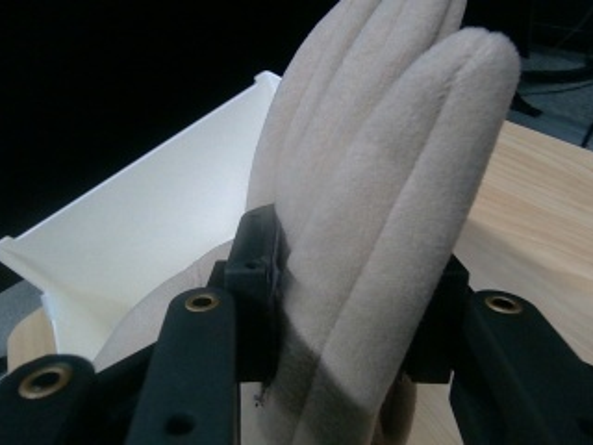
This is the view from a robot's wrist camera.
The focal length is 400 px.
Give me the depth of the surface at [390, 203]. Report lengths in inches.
Approx. 2.6 inches
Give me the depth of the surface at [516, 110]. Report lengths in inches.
Approx. 53.8 inches
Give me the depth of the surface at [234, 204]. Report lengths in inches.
Approx. 17.1 inches
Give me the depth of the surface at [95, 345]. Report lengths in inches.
Approx. 14.0 inches
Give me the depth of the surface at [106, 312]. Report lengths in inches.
Approx. 16.0 inches
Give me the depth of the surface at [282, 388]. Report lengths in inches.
Approx. 3.1 inches
